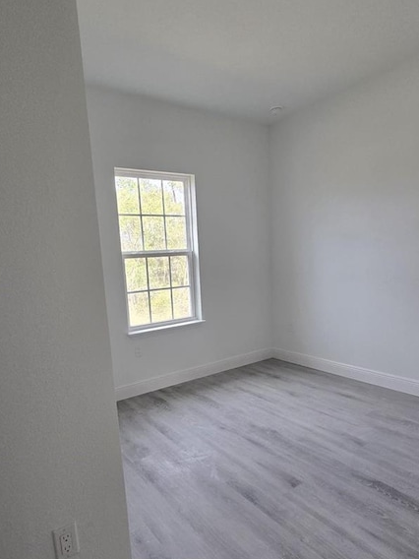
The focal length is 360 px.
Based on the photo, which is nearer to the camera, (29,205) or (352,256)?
(29,205)

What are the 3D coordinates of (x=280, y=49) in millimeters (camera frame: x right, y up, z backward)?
(492, 1615, -2850)

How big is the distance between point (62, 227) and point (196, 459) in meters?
1.85

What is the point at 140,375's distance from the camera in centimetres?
347

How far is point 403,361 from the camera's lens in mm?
3351

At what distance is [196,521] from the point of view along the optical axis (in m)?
1.67

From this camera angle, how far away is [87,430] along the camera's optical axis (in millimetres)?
1060

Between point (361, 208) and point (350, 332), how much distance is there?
123 centimetres

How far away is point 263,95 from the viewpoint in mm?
3648

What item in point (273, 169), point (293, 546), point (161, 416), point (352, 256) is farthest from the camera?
point (273, 169)

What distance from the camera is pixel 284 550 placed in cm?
148

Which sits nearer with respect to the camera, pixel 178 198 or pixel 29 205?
pixel 29 205

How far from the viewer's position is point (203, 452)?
2334 mm

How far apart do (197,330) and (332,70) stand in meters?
2.62

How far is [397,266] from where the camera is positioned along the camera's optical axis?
3.40 meters

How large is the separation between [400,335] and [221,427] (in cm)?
190

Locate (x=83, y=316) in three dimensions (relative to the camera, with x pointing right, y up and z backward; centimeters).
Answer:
(-39, -12, -106)

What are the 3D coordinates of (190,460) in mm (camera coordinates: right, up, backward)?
(-131, -1216, -2241)

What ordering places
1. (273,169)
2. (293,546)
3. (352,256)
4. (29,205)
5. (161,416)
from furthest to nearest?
(273,169), (352,256), (161,416), (293,546), (29,205)

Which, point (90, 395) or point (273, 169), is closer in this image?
point (90, 395)

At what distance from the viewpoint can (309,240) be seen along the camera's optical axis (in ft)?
13.7

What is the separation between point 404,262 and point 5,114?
10.8 feet

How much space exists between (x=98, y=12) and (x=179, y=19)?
0.48 m
